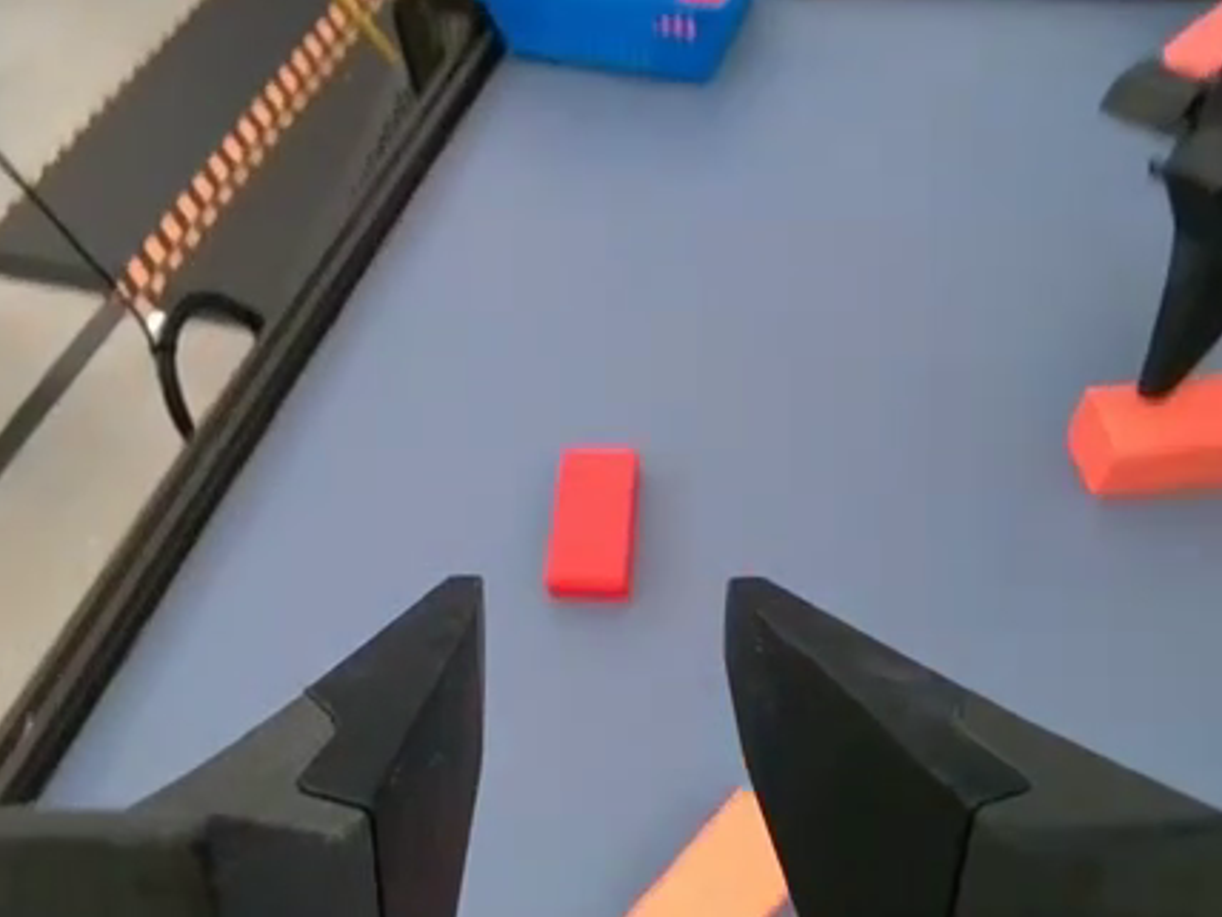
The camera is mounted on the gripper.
Hey, how wide's the red block? Use cm. Answer: My estimate is 3.2 cm.
Compute the real length of the red block. Use cm. Answer: Maybe 6.3 cm.
Next: the salmon bar at (700, 889) or the orange bar at (1177, 435), which is closer to the camera? Answer: The salmon bar, I think.
